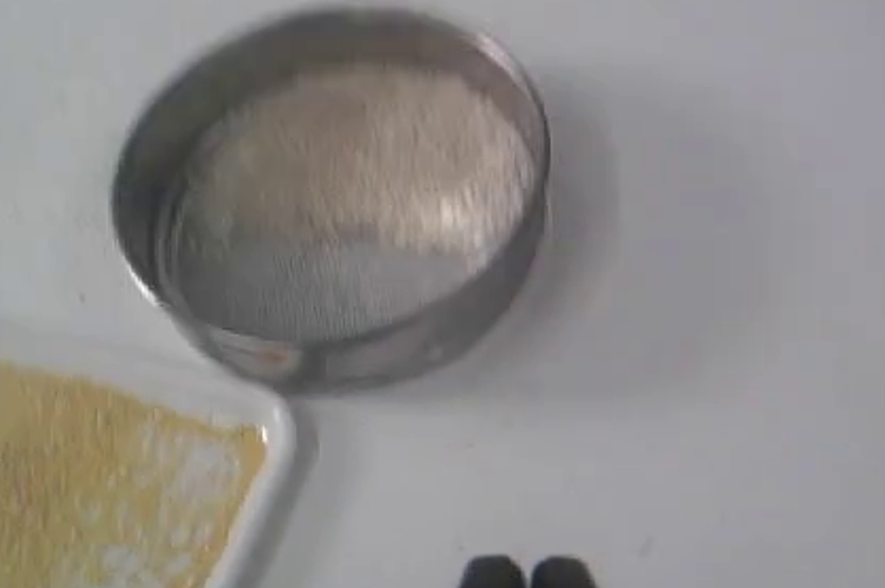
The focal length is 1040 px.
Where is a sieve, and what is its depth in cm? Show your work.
Pixel: (348, 303)
Opposite edges: (113, 198), (543, 198)
Apparent span = 543 - 113 = 430 px
Actual span ≈ 21.0 cm
Depth = focal length × actual span / apparent span = 1040 × 21.0 / 430 = 50.8 cm
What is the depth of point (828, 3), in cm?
60.0
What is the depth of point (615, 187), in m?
0.538
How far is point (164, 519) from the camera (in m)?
0.458
